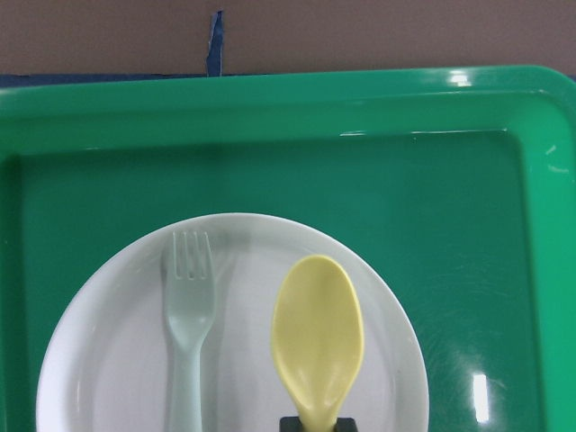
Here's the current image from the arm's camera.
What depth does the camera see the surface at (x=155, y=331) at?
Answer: approx. 207 mm
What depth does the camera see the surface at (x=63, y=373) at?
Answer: approx. 194 mm
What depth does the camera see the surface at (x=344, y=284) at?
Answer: approx. 155 mm
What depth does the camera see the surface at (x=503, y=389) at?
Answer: approx. 220 mm
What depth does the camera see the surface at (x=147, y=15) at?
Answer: approx. 228 mm
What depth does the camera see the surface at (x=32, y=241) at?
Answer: approx. 212 mm
